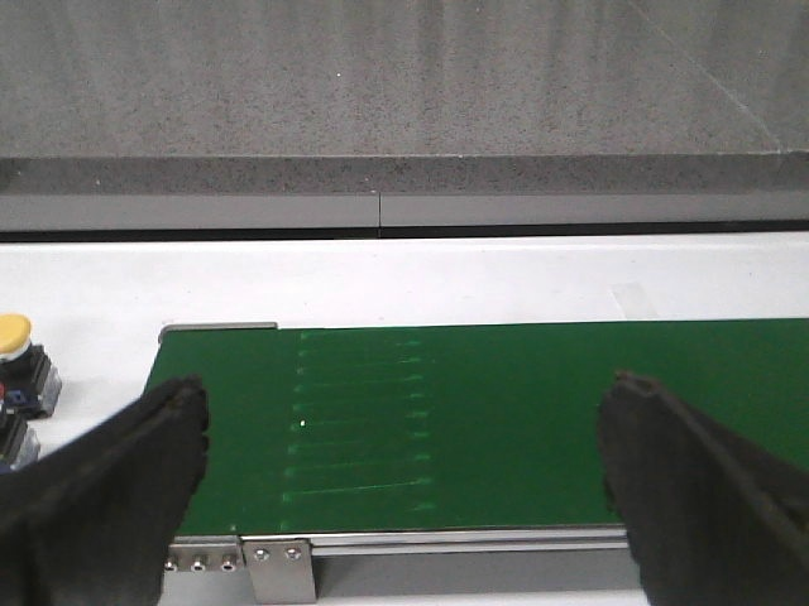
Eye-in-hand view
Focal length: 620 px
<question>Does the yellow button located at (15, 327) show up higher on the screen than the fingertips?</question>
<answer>Yes.</answer>
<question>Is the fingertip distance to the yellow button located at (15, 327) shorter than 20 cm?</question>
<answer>No.</answer>
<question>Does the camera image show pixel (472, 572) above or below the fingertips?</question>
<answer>Below.</answer>
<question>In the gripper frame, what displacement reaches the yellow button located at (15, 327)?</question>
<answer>Left: 25.5 cm; down: 10.6 cm; forward: 28.6 cm.</answer>
